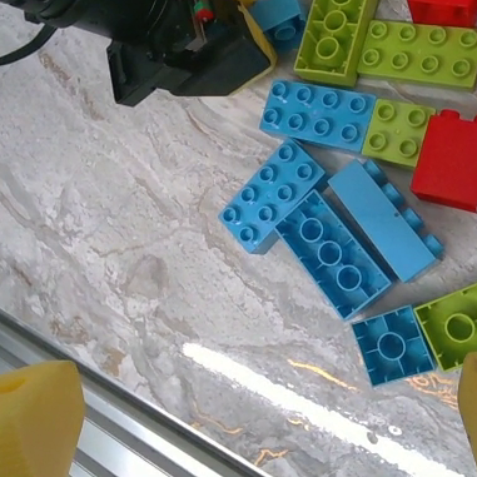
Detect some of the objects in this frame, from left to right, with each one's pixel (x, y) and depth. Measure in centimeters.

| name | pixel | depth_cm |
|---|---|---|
| blue toy brick | [252, 217] | 28.1 |
| blue toy brick | [327, 117] | 27.2 |
| blue toy brick | [349, 278] | 25.5 |
| blue toy brick | [381, 212] | 23.8 |
| blue toy brick | [393, 346] | 23.8 |
| green toy brick | [396, 132] | 25.3 |

